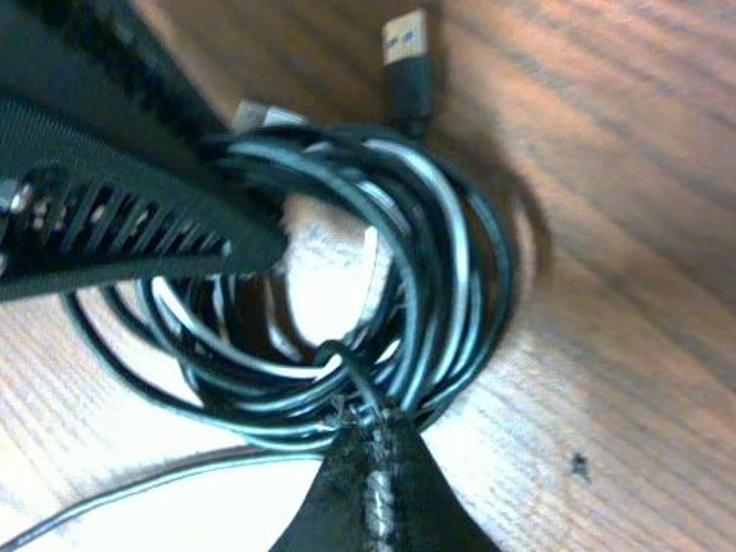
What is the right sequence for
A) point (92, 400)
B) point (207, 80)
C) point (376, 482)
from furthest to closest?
point (92, 400), point (207, 80), point (376, 482)

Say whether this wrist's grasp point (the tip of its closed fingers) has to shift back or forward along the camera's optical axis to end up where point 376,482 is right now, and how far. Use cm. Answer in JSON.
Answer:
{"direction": "back", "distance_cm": 2.3}

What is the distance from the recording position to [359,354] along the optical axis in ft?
0.461

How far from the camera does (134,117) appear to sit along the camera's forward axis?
9.5cm

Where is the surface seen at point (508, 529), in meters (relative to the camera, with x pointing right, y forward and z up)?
(0.042, 0.148, -0.076)

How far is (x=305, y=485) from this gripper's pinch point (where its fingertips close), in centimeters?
8.5

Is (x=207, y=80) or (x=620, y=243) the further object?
(x=207, y=80)

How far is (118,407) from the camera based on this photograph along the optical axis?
0.640ft

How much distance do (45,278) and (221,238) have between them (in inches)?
1.50

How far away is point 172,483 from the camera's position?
18.8cm

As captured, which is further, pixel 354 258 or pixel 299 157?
pixel 354 258

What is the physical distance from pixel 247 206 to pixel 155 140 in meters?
0.027

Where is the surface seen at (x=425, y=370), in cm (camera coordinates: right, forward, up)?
(1.5, 12.7, -2.4)

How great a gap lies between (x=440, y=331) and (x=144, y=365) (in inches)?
4.77

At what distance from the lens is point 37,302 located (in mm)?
207

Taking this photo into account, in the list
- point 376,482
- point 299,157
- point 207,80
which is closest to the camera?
point 376,482

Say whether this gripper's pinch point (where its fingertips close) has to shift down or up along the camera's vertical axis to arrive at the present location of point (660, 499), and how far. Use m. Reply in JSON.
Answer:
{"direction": "down", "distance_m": 0.026}

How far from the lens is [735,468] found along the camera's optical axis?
12.9cm

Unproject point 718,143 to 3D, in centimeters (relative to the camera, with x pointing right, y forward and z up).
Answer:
(9.0, 12.7, 3.4)

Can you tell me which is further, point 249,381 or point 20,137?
point 249,381

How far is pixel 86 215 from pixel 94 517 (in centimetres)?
16.2

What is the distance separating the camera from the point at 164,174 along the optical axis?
0.315 feet

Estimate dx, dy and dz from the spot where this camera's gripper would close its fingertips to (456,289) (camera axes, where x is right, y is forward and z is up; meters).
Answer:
(0.024, 0.035, 0.031)

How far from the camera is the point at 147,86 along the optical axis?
110 millimetres

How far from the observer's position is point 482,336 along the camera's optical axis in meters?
0.136

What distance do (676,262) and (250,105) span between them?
0.456ft

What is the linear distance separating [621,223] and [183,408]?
139 mm
